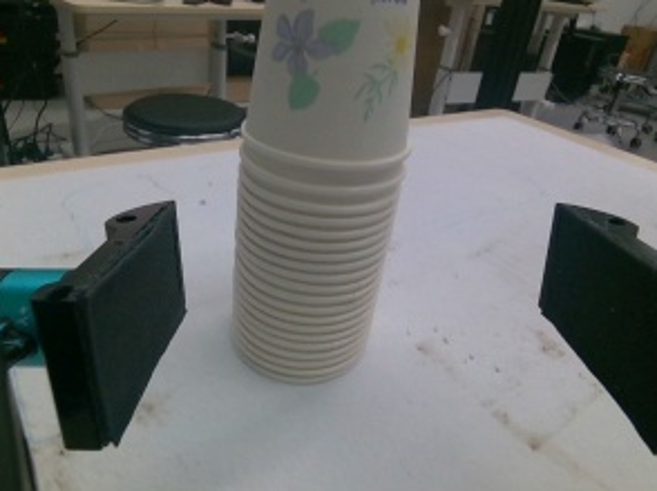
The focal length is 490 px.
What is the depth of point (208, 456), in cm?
19.5
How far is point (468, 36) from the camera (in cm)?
240.6
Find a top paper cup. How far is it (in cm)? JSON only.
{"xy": [331, 92], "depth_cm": 17.0}
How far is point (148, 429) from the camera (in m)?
0.202
